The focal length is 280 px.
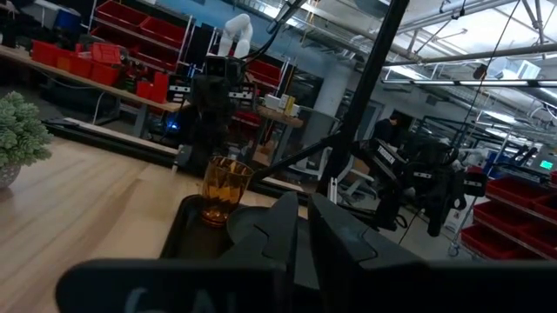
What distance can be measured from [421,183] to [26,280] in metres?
0.822

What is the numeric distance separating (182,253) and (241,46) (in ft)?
7.962

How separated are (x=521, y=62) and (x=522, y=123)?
114.9 cm

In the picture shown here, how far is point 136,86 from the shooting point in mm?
2281

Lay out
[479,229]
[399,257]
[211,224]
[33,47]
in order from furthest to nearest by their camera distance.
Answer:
[479,229] → [33,47] → [211,224] → [399,257]

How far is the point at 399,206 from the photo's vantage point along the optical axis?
0.858 metres

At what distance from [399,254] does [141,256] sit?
394 mm

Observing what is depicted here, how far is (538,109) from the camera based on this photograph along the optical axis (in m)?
4.865

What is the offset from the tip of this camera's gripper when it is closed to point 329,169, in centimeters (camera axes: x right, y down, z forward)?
(13.0, 1.0, 70.1)

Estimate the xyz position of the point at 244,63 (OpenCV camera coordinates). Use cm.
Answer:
(-8.4, -22.2, 64.9)

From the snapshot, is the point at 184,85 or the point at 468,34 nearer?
the point at 184,85

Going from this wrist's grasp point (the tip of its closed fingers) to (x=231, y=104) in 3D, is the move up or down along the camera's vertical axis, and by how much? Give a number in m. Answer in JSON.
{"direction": "up", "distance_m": 0.134}

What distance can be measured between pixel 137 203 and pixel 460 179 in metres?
0.762

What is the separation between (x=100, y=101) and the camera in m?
2.981

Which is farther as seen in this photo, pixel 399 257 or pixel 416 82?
pixel 416 82

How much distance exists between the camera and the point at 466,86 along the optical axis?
5.053m

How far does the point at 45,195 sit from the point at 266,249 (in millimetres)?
510

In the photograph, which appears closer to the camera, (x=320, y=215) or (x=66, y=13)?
(x=320, y=215)

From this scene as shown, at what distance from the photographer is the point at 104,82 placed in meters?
2.219

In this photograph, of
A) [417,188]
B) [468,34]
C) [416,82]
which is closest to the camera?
[417,188]

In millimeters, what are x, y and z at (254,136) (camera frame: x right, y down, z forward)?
(-310, -264, 3375)

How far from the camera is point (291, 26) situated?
16.811 feet

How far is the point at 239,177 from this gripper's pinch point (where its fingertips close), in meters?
0.437

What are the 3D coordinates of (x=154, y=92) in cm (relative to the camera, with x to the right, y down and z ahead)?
(-102.9, -54.3, 228.9)

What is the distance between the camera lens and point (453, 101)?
527.0cm

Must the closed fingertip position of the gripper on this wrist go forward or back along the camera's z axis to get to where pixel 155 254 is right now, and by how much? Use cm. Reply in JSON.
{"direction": "forward", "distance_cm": 28.1}

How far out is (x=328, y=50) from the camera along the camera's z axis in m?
5.219
